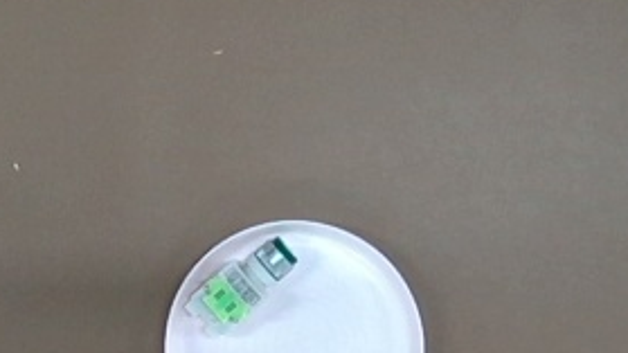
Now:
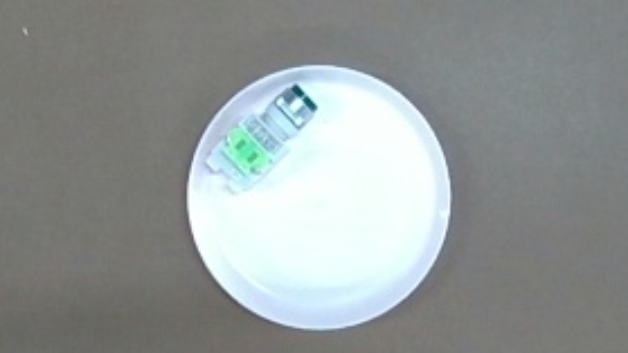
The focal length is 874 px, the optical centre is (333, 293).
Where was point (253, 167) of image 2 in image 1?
[231, 316]
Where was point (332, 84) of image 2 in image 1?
[312, 239]
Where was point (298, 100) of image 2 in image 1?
[278, 253]
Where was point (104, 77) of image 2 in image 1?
[90, 216]
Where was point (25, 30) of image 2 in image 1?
[16, 166]
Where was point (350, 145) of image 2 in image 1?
[328, 296]
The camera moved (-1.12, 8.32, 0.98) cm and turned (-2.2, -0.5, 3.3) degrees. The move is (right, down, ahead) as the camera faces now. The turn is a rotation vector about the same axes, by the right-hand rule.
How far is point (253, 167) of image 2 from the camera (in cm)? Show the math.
Same point in image 1: (231, 316)
Lens distortion: small
Corrected for the turn = (231, 316) rotated by (2.2, 0.5, -3.3) degrees = (239, 288)
Parallax in y = 288 - 167 = 121 px
Pixels from centre = 288 - 293 = -5 px
Depth = (focal length × move down - pixels from centre × move ahead) / parallax = (874 × 8.32 - (-5) × 0.98) / 121 = (7271.68 - (-4.9)) / 121 = 7276.58 / 121 = 60.1 cm
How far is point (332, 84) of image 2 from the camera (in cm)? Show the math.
Same point in image 1: (312, 239)
Lens distortion: small
Corrected for the turn = (312, 239) rotated by (2.2, 0.5, -3.3) degrees = (316, 206)
Parallax in y = 206 - 84 = 122 px
Pixels from centre = 206 - 293 = -87 px
Depth = (focal length × move down - pixels from centre × move ahead) / parallax = (874 × 8.32 - (-87) × 0.98) / 122 = (7271.68 - (-85.26)) / 122 = 7356.94 / 122 = 60.3 cm
